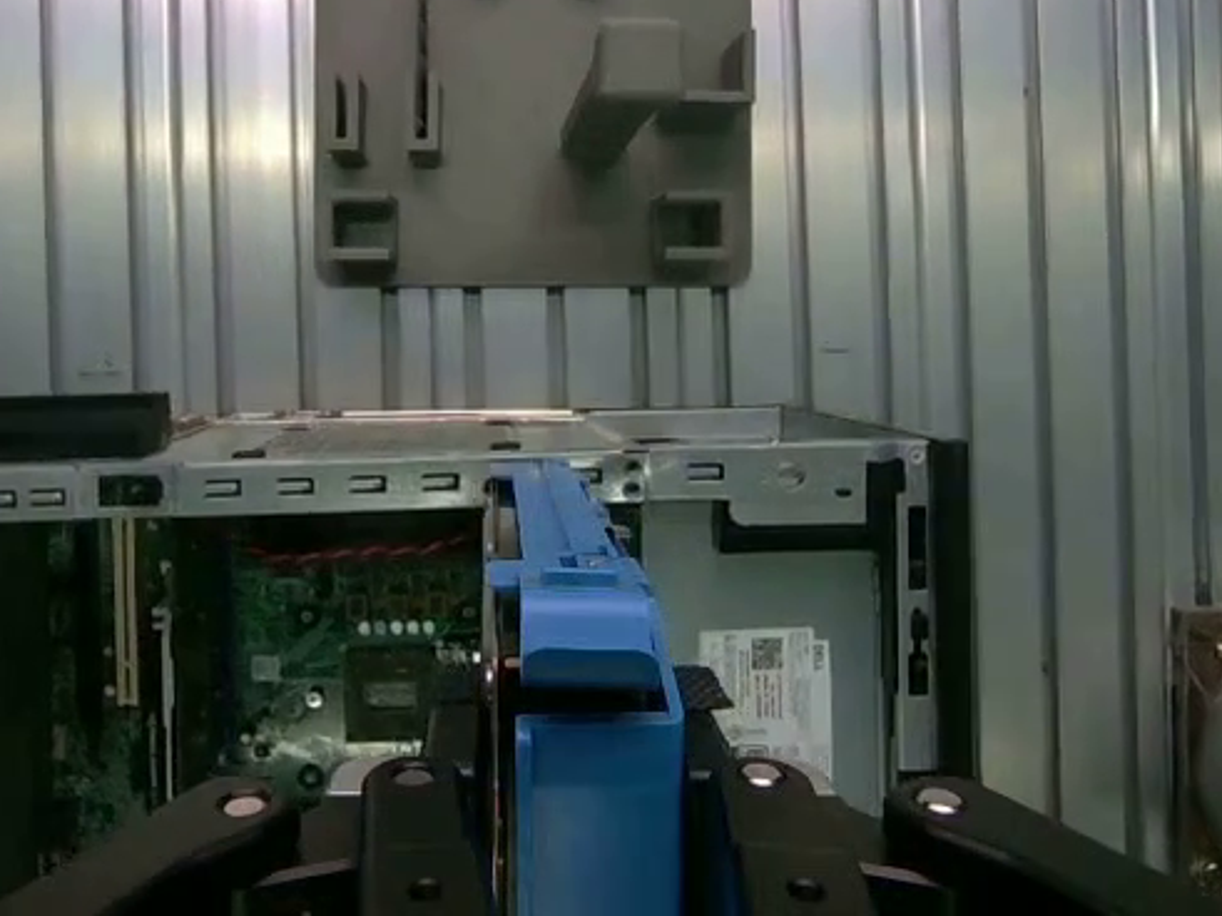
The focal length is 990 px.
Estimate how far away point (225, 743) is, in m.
0.45
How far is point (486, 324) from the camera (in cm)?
47.4
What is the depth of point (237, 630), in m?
0.46
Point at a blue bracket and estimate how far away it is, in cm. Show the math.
Position in the image: (601, 703)
Endpoints: (520, 696), (672, 681)
Apparent size = √((672 − 520)² + (696 − 681)²) = 153 px
Real size ≈ 2.0 cm
Distance = focal length × real size ÷ apparent size = 990 × 2.0 ÷ 153 = 12.9 cm
